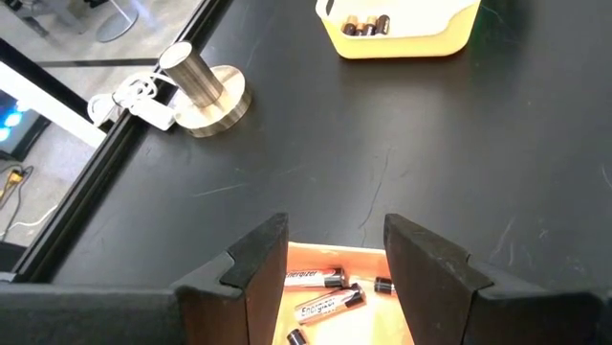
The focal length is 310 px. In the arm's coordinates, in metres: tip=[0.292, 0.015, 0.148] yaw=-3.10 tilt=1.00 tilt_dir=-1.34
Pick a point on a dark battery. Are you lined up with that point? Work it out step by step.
Dark battery: at (383, 283)
Spot straight below the gripper: (382, 317)
Error right in the image ≈ 0.005 m
Error up in the image ≈ 0.022 m
Image right, in the arm's axes = (cos(yaw), sin(yaw)) = (cos(-3.10), sin(-3.10)) = (-0.999, -0.042)
Image up, in the arm's axes = (-sin(yaw), cos(yaw)) = (0.042, -0.999)
Move = error right × image right + error up × image up = 0.005 × (-0.999, -0.042) + 0.022 × (0.042, -0.999) = (-0.004, -0.022) m
Goal = tip + move = (0.292, 0.015) + (-0.004, -0.022) = (0.288, -0.007) m
Distance to move = √((-0.004)² + (-0.022)²) = 0.022 m
Lined up (within 0.02 m)? 0.022 ≥ 0.02, so no
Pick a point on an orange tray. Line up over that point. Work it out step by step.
Orange tray: at (368, 325)
Spot straight below the gripper: (382, 317)
Error right in the image ≈ -0.011 m
Error up in the image ≈ -0.004 m
Image right, in the arm's axes = (cos(yaw), sin(yaw)) = (cos(-3.10), sin(-3.10)) = (-0.999, -0.042)
Image up, in the arm's axes = (-sin(yaw), cos(yaw)) = (0.042, -0.999)
Move = error right × image right + error up × image up = -0.011 × (-0.999, -0.042) + (-0.004) × (0.042, -0.999) = (0.011, 0.004) m
Goal = tip + move = (0.292, 0.015) + (0.011, 0.004) = (0.303, 0.019) m
Distance to move = √(0.011² + 0.004²) = 0.012 m
Already lined up (within 0.02 m)? 0.012 < 0.02, so yes
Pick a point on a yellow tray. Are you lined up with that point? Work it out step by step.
Yellow tray: at (441, 34)
Spot straight below the gripper: (382, 317)
Error right in the image ≈ 0.105 m
Error up in the image ≈ 0.268 m
Image right, in the arm's axes = (cos(yaw), sin(yaw)) = (cos(-3.10), sin(-3.10)) = (-0.999, -0.042)
Image up, in the arm's axes = (-sin(yaw), cos(yaw)) = (0.042, -0.999)
Move = error right × image right + error up × image up = 0.105 × (-0.999, -0.042) + 0.268 × (0.042, -0.999) = (-0.094, -0.272) m
Goal = tip + move = (0.292, 0.015) + (-0.094, -0.272) = (0.198, -0.257) m
Distance to move = √((-0.094)² + (-0.272)²) = 0.288 m
Lined up (within 0.02 m)? 0.288 ≥ 0.02, so no
